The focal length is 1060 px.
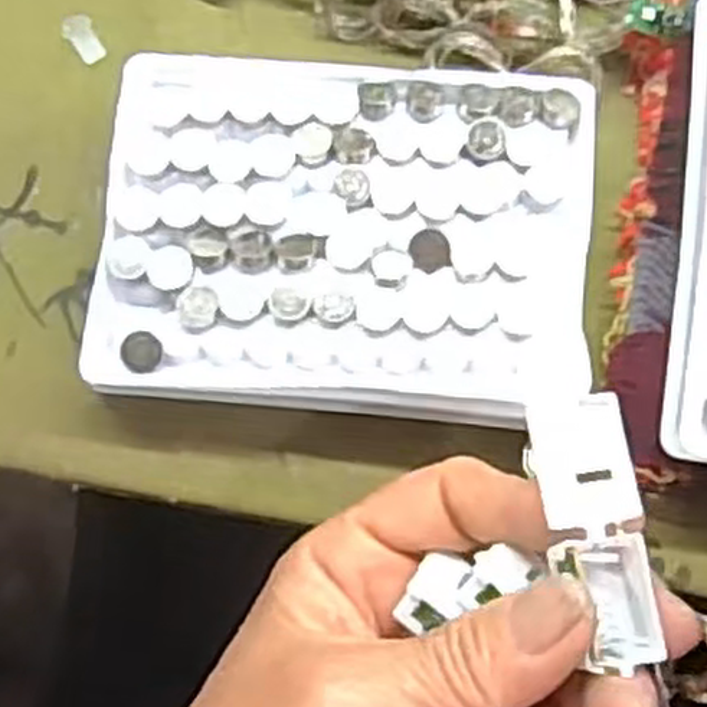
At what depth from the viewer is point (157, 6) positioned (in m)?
0.32

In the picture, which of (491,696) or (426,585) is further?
(426,585)

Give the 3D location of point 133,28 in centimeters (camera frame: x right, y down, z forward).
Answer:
(-6.7, -10.0, 32.2)

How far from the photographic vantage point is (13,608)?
1.06 meters

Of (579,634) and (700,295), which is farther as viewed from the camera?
(700,295)

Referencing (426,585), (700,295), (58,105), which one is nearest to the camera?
(426,585)

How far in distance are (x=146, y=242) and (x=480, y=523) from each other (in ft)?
0.38

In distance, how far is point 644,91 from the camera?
305mm

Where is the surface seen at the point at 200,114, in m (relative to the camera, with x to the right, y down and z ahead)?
(-0.042, -0.066, 0.288)

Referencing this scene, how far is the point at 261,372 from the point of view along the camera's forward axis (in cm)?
27.7

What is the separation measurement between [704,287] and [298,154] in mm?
111

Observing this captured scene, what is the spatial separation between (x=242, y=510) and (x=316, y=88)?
11.6 centimetres

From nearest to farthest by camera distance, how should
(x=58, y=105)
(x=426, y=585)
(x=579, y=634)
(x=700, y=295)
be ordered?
(x=579, y=634), (x=426, y=585), (x=700, y=295), (x=58, y=105)

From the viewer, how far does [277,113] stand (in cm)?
28.7

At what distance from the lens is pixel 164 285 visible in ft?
0.91

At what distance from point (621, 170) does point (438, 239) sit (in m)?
0.07

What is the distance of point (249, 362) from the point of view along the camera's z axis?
27.6cm

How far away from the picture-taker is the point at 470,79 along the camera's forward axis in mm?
289

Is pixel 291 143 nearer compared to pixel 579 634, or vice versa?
pixel 579 634

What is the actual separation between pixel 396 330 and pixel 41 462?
104 millimetres

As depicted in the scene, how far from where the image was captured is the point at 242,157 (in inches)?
11.21

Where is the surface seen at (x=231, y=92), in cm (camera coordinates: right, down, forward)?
(-3.4, -7.2, 28.9)

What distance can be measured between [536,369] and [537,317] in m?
0.01
